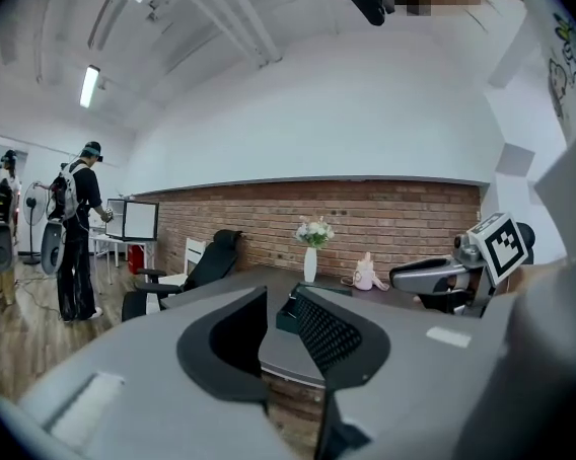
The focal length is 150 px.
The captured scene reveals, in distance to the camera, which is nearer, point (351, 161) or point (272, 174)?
point (351, 161)

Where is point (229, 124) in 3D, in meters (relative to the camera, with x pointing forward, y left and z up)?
(1.188, 0.546, 0.994)

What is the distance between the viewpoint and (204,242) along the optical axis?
4.666ft

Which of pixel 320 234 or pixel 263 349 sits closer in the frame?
pixel 263 349

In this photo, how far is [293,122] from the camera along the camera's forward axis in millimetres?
980

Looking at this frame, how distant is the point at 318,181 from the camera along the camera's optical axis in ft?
3.519

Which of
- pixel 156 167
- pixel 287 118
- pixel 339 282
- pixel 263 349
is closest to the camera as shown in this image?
pixel 263 349

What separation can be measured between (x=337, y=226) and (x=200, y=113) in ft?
6.361

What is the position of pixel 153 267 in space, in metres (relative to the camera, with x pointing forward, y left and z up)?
(1.734, 1.894, -0.586)

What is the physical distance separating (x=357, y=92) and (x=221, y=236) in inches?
60.88

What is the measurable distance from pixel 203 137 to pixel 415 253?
6.966ft

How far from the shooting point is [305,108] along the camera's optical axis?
94.4 centimetres

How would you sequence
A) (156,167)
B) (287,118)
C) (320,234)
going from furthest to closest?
(156,167) > (287,118) > (320,234)

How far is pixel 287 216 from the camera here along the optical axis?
115.6 centimetres

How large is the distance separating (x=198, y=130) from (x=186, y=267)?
1.573 meters

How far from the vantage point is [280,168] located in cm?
102.5

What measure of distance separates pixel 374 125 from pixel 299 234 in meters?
0.869

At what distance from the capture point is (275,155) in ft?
3.398

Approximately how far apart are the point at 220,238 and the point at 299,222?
2.185 ft

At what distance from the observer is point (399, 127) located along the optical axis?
0.740 m

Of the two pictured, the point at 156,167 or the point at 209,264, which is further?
the point at 156,167

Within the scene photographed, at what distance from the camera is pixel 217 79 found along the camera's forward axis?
1.286 meters

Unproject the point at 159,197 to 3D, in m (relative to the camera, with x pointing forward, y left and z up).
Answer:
(1.826, 1.905, 0.456)
